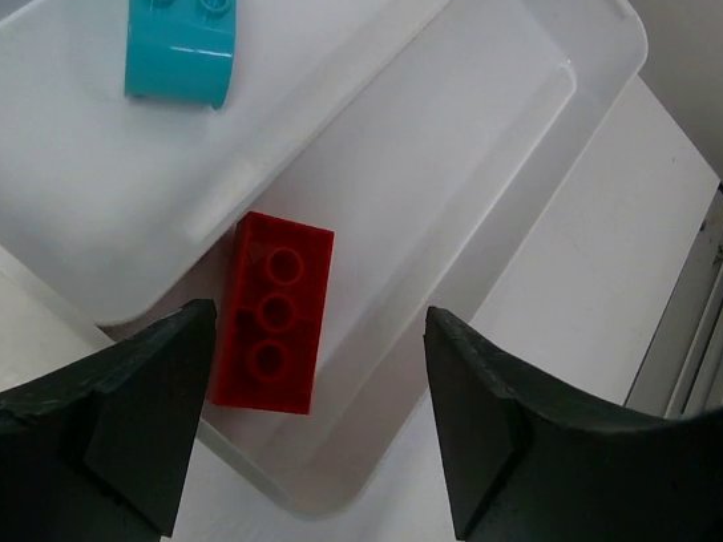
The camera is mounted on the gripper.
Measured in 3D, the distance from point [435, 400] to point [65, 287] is 11.8 centimeters.
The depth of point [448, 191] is 23.8 centimeters.
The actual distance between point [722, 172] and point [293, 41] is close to 34.0 centimeters.
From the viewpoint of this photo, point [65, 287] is 15.9 centimeters away.
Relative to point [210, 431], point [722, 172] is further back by 24.0 centimeters.
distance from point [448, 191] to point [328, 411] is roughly 11.0 centimeters
